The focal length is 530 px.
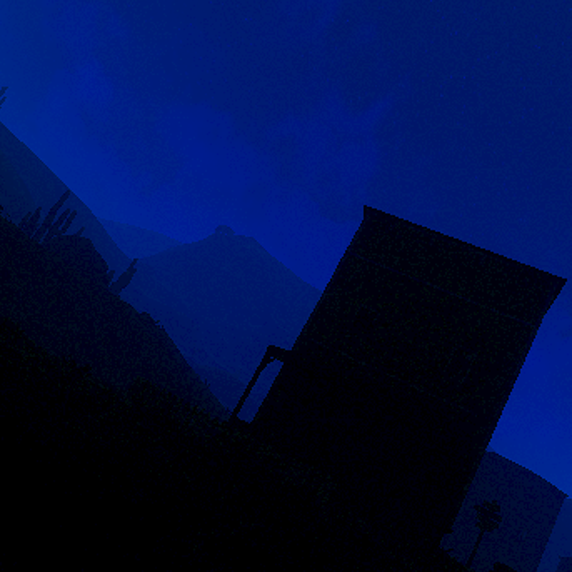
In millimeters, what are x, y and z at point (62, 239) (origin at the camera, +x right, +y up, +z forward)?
(-16669, 3260, 42547)

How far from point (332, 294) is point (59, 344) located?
54.8 ft

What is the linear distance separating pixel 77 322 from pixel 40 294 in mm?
2585

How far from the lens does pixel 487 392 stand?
1847cm

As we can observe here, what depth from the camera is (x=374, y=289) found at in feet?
69.3

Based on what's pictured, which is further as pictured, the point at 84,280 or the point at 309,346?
the point at 84,280

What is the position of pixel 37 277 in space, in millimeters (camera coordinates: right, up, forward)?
(-13891, 281, 31697)

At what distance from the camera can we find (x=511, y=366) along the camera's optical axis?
18.7m

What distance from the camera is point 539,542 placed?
39.7 m

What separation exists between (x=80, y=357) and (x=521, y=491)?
3509 centimetres

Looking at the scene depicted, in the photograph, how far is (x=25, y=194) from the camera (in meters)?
67.4

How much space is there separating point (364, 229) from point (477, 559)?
32.0 meters

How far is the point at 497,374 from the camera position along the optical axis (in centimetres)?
1867

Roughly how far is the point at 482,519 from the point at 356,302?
12084mm

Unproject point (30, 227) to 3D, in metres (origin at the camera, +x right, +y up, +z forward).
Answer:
(-20.17, 4.37, 45.38)

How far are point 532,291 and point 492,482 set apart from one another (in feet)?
92.8

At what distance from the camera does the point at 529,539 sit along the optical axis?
131ft

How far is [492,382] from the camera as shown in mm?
18575

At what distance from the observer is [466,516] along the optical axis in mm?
40802
